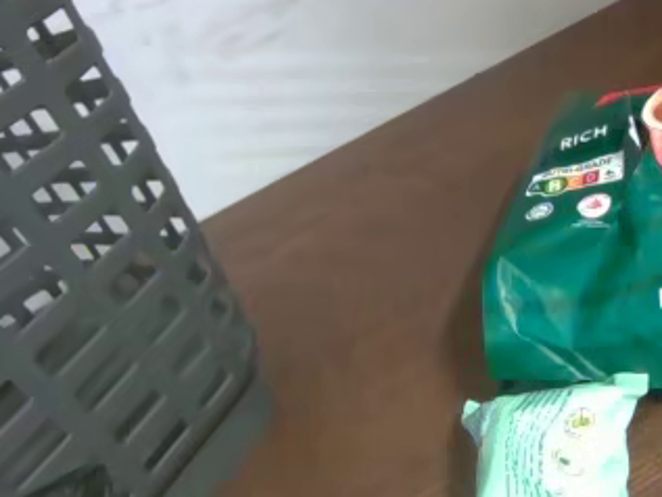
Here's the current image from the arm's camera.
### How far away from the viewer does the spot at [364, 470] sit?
31.9 centimeters.

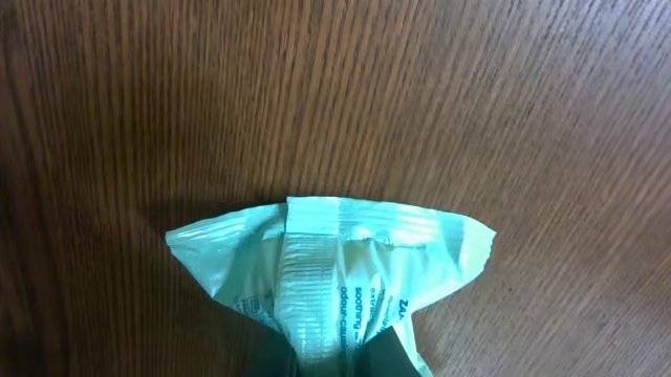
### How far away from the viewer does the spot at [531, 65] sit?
8.5 centimeters.

